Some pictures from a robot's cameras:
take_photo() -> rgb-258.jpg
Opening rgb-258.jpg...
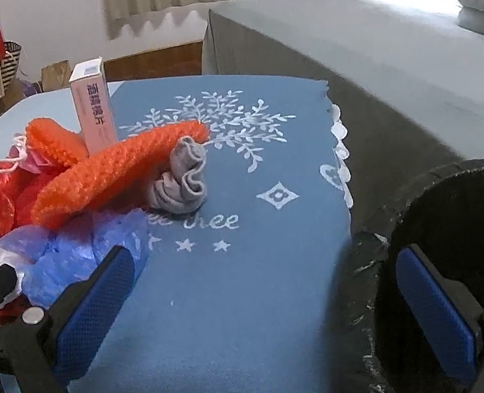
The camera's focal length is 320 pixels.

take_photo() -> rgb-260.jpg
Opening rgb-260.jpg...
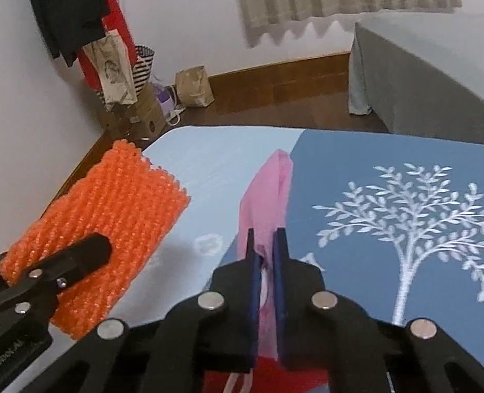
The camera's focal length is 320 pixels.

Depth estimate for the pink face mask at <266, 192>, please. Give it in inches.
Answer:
5.4 inches
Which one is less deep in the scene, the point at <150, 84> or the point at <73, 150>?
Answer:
the point at <73, 150>
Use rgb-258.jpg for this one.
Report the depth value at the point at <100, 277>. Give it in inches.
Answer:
3.8 inches
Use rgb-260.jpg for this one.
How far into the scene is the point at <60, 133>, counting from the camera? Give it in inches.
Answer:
52.7 inches
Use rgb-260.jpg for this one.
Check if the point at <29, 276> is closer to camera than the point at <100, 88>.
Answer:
yes
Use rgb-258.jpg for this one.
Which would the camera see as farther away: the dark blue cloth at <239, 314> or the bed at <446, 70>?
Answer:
the bed
